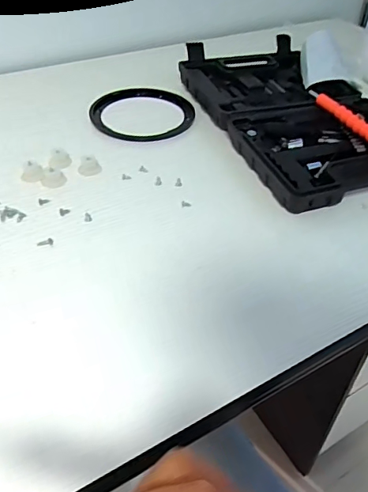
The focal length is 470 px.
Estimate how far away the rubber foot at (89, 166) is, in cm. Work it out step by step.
Edges: (77, 168), (101, 168)
Actual span ~ 2.6 cm
Apparent span = 101 - 77 = 24 px
Distance from the camera = focal length * actual span / apparent span = 470 * 2.6 / 24 = 50.9 cm
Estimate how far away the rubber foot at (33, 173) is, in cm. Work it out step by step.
Edges: (21, 175), (43, 175)
Actual span ~ 2.4 cm
Apparent span = 43 - 21 = 22 px
Distance from the camera = focal length * actual span / apparent span = 470 * 2.4 / 22 = 51.3 cm
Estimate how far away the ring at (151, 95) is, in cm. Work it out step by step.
Edges: (88, 114), (195, 114)
Actual span ~ 13.8 cm
Apparent span = 195 - 88 = 107 px
Distance from the camera = focal length * actual span / apparent span = 470 * 13.8 / 107 = 60.6 cm
